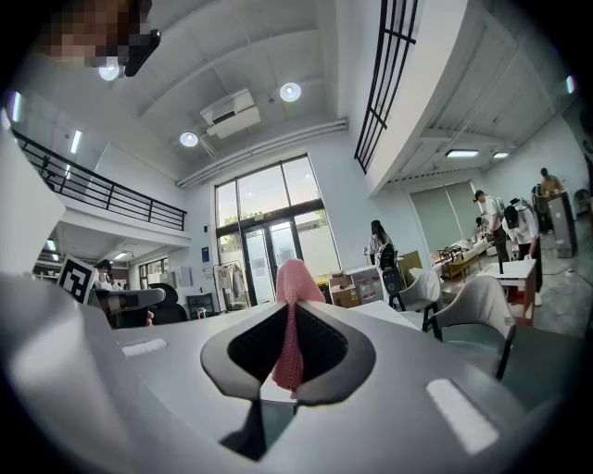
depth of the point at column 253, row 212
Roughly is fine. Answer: Maybe 3.93 metres.
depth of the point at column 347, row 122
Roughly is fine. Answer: Maybe 3.11 metres.
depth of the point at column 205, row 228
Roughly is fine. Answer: Maybe 3.81 metres.
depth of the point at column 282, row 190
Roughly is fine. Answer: Maybe 3.87 metres.
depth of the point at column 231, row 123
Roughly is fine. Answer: Maybe 2.87 metres.
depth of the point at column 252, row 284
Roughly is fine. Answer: Maybe 3.54 metres.
